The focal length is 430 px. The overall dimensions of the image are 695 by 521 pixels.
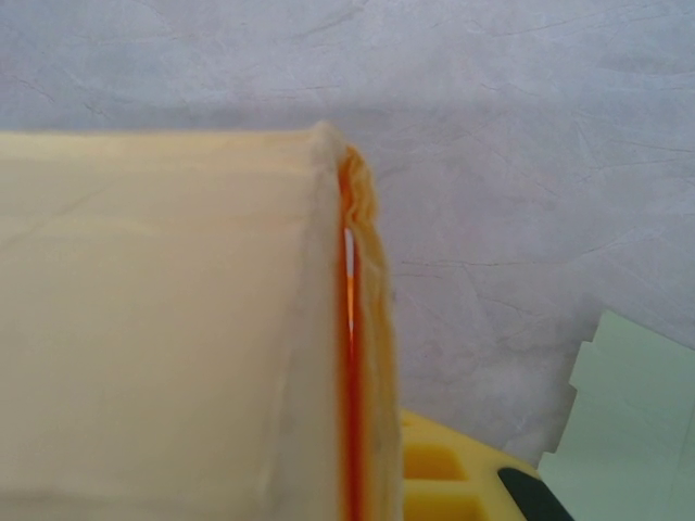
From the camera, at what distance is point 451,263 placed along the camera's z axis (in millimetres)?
208

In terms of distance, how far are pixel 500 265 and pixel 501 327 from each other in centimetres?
3.0

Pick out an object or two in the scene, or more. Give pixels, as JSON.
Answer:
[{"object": "doubled orange sheet", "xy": [164, 327]}]

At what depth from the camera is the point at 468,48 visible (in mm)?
253

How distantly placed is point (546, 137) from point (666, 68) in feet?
0.225

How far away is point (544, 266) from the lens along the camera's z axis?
0.196 m

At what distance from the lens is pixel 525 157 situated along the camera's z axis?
218 mm

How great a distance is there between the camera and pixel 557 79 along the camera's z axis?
23.0cm

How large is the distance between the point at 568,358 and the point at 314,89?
0.211 m

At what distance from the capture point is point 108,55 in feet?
1.132

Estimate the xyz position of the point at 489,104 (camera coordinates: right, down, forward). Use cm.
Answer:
(8.1, -8.7, 23.5)

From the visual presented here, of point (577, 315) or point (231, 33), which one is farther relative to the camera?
point (231, 33)

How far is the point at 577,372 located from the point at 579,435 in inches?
1.01

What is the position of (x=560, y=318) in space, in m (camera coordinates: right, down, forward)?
(0.096, 0.025, 0.186)

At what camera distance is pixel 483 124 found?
231 millimetres

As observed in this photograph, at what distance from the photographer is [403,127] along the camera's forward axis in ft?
0.801

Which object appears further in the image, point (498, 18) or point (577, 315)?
point (498, 18)

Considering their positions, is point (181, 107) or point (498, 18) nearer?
point (498, 18)
